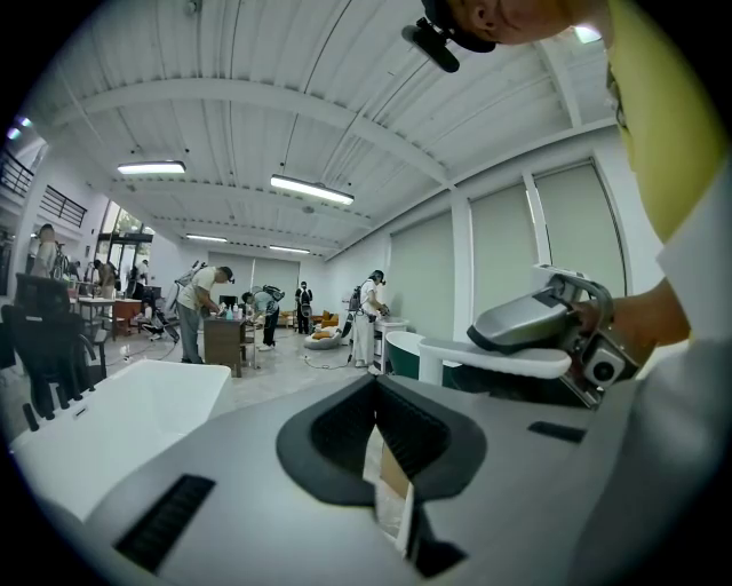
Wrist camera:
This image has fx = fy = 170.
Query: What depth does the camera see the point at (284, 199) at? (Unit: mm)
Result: Approximately 2706 millimetres
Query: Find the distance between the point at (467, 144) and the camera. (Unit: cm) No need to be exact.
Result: Approximately 151 centimetres
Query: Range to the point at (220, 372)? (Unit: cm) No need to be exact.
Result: Approximately 82 centimetres
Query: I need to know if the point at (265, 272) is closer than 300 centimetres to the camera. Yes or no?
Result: No
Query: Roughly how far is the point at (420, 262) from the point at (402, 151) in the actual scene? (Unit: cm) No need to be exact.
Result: Approximately 177 centimetres
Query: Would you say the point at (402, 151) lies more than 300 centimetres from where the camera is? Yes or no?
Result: No
